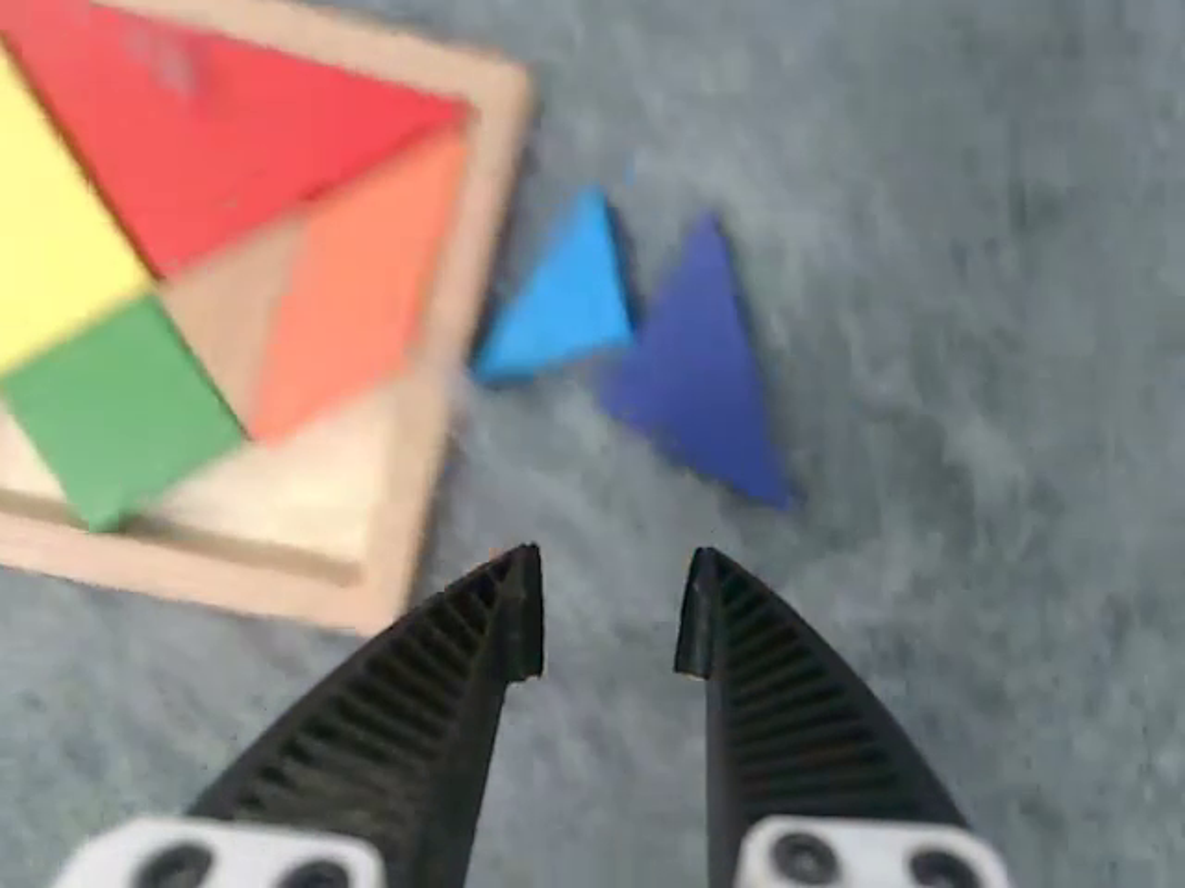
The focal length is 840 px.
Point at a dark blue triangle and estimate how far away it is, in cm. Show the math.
Location: (686, 387)
Endpoints: (603, 398), (755, 358)
Size in the image = sqrt((755 - 603)**2 + (398 - 358)**2) = 157 px
Real size ~ 3.3 cm
Distance = focal length * real size / size in the image = 840 * 3.3 / 157 = 17.7 cm
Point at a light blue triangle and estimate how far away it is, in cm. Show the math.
Location: (569, 313)
Endpoints: (530, 279), (626, 344)
Size in the image = sqrt((626 - 530)**2 + (344 - 279)**2) = 116 px
Real size ~ 2.4 cm
Distance = focal length * real size / size in the image = 840 * 2.4 / 116 = 17.4 cm
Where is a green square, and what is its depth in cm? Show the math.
Location: (121, 411)
Endpoints: (45, 461), (197, 362)
Size in the image = sqrt((197 - 45)**2 + (461 - 362)**2) = 181 px
Real size ~ 3.5 cm
Distance = focal length * real size / size in the image = 840 * 3.5 / 181 = 16.2 cm
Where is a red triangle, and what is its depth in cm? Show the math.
Location: (199, 130)
Endpoints: (173, 271), (236, 41)
Size in the image = sqrt((236 - 173)**2 + (271 - 41)**2) = 238 px
Real size ~ 4.6 cm
Distance = focal length * real size / size in the image = 840 * 4.6 / 238 = 16.2 cm
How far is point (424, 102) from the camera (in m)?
0.16
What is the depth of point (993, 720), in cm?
19.1
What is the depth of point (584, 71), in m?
0.17
